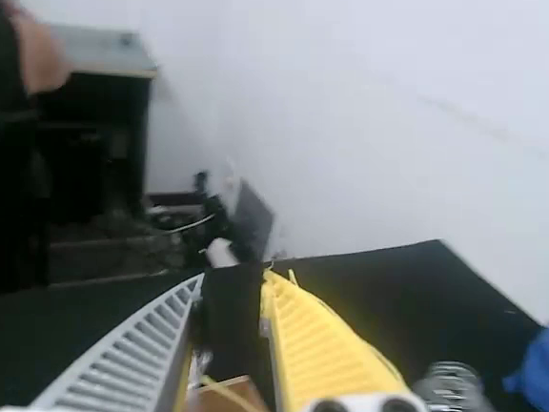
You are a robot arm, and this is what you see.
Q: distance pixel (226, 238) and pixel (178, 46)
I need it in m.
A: It's about 0.915 m.
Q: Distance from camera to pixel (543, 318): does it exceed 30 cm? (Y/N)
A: Y.
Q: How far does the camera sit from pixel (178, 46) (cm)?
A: It's roughly 196.7 cm from the lens.
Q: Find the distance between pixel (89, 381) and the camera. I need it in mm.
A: About 84 mm.
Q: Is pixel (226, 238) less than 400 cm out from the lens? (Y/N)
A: Y.
